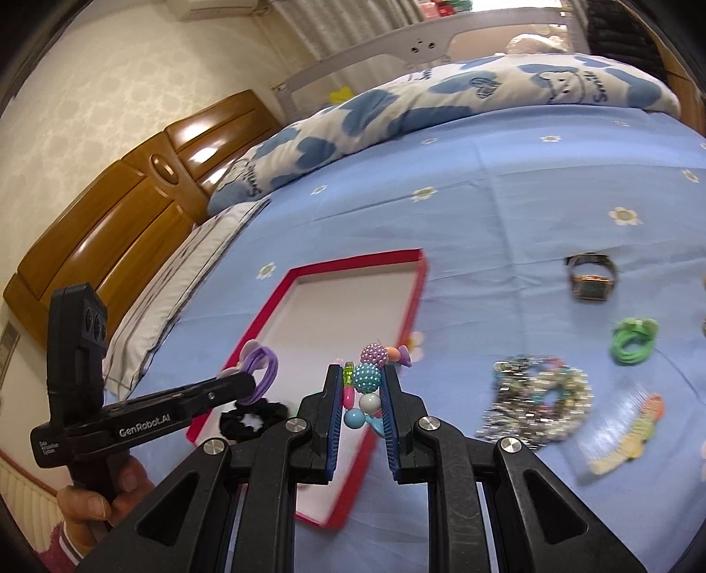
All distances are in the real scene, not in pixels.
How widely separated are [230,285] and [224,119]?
1258 mm

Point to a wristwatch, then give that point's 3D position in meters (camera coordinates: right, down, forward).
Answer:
[591,278], at (0.217, -0.023, 0.183)

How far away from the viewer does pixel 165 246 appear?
2.944 feet

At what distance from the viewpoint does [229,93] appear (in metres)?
1.198

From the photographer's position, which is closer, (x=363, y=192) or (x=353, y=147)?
(x=363, y=192)

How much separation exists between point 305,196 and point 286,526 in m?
0.766

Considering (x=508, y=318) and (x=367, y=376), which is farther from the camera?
(x=508, y=318)

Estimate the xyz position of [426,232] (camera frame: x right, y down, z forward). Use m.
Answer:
(0.094, -0.097, 0.363)

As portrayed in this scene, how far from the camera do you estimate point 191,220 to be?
39.44 inches

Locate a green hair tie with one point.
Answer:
(633,342)

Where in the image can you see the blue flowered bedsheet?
(508, 207)

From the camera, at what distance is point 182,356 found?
0.436m

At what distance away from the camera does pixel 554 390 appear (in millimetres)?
156

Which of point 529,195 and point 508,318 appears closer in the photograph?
point 508,318

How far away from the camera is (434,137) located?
633mm

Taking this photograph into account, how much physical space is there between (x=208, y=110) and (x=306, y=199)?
43.36 inches

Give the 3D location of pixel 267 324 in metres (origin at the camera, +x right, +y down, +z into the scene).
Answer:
(-0.130, 0.030, 0.369)

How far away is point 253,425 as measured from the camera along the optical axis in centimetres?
23.6

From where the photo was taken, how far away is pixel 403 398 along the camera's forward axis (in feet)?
0.307

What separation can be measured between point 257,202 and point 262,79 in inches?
53.80

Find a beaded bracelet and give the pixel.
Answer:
(369, 384)
